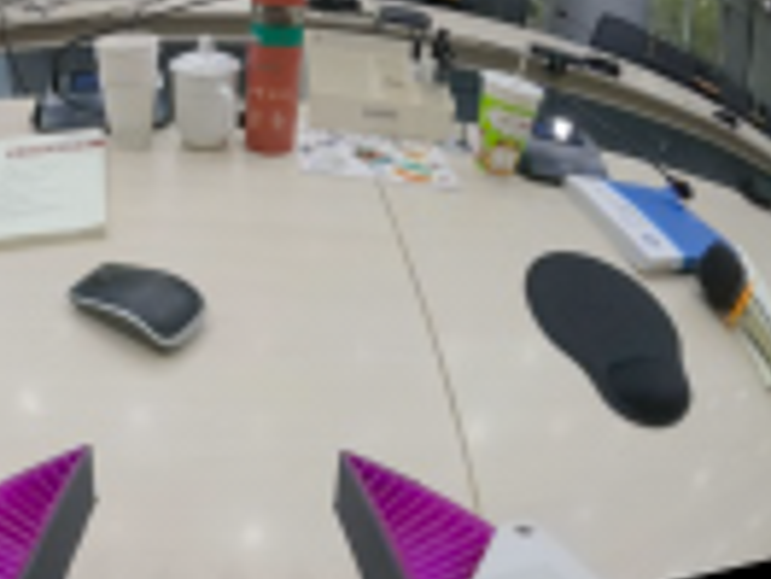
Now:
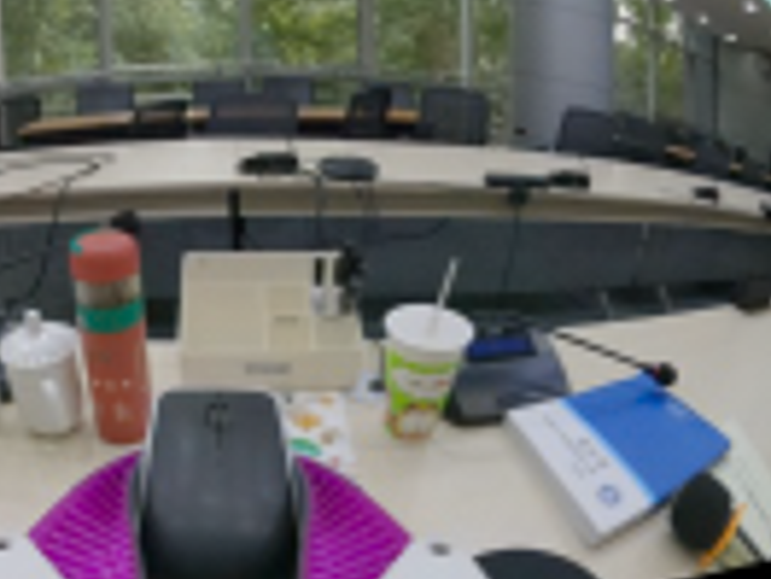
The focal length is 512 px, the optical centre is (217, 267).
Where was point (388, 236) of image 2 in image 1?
hidden
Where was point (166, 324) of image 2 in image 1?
hidden
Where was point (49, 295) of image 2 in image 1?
hidden
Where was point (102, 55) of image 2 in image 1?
out of view
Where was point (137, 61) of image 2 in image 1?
out of view
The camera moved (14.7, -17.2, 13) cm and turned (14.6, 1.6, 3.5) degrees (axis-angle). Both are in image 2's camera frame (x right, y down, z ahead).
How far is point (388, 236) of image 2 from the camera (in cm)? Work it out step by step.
Match in image 1: hidden, so can't triangulate
Estimated depth ≈ 207.9 cm
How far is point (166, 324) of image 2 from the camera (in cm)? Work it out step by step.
Match in image 1: hidden, so can't triangulate
Estimated depth ≈ 203.8 cm
